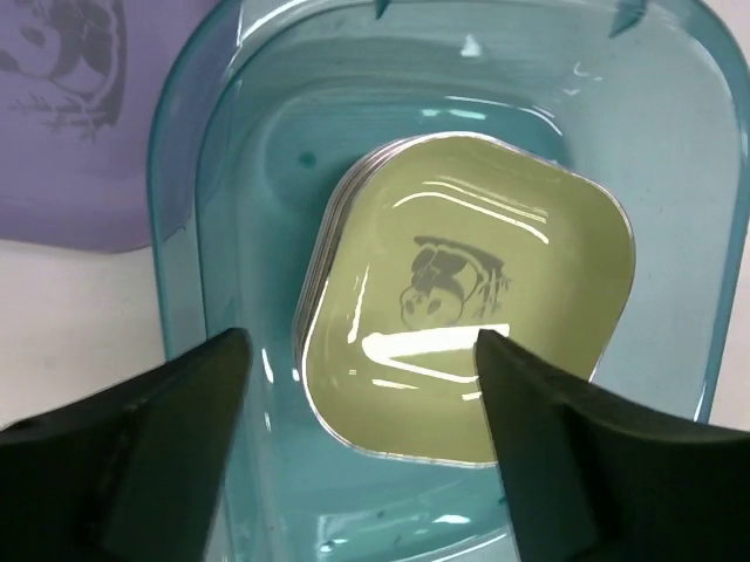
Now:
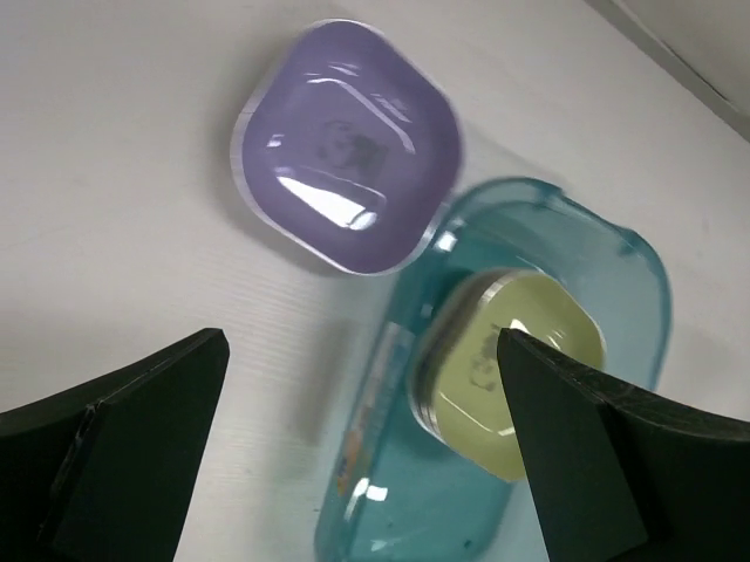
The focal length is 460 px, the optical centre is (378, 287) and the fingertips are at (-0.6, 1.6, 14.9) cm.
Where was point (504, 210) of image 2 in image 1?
[309, 33]
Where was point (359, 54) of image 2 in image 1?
out of view
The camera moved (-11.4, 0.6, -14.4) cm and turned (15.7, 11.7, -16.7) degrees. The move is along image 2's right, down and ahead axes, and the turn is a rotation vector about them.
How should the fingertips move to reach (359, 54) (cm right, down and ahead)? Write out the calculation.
Match in image 1: out of view, so can't triangulate
Depth by eye ≈ 30.0 cm
Right of the camera ≈ -1.3 cm
Down from the camera ≈ -15.4 cm
From the fingertips = (right, down, depth) - fingertips = (-1.3, -15.4, 30.0) - (-0.6, 1.6, 14.9) = (-0.7, -17.0, 15.1) cm
Between the fingers? no
